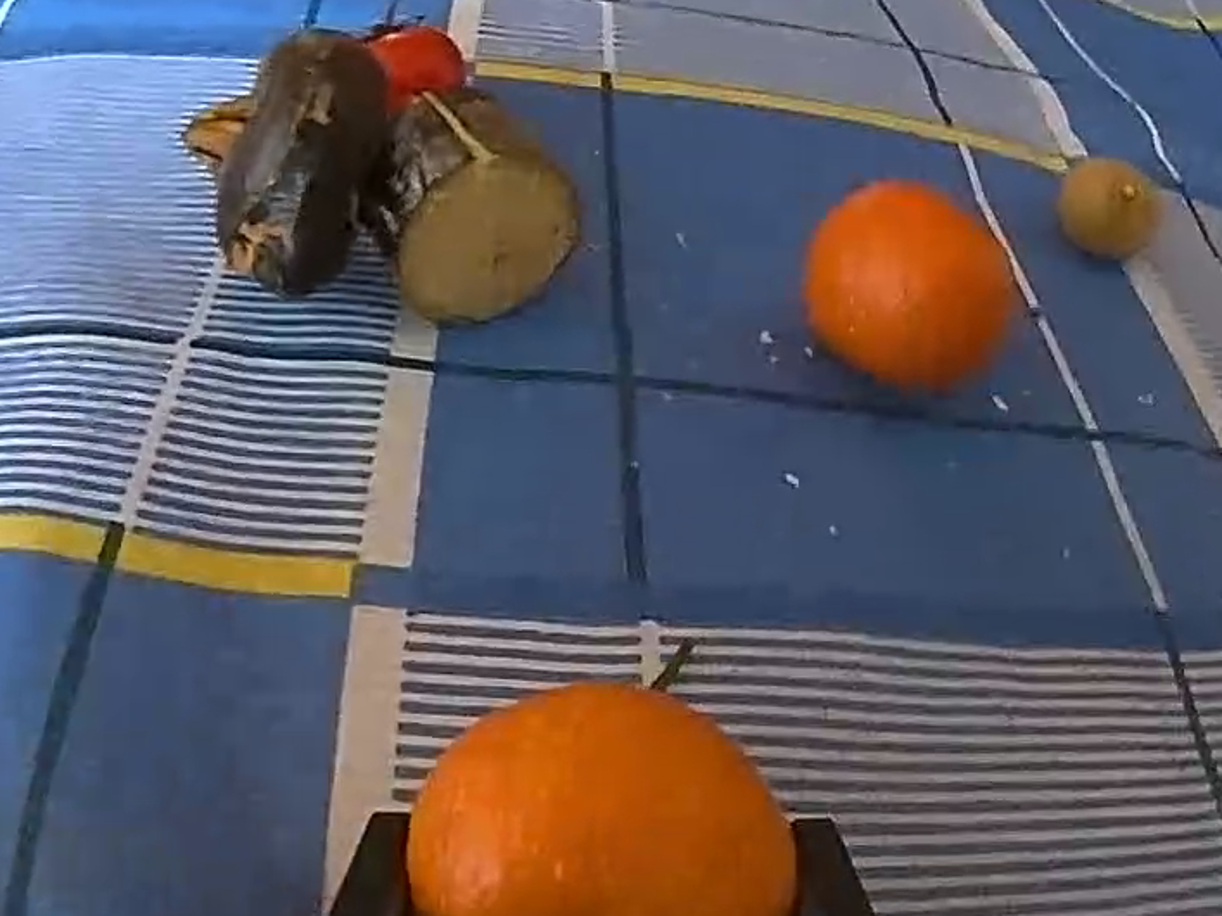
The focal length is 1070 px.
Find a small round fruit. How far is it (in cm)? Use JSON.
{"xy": [600, 863], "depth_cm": 9.2}
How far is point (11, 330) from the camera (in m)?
0.167
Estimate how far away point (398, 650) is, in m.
0.144
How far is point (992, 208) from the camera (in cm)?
23.9
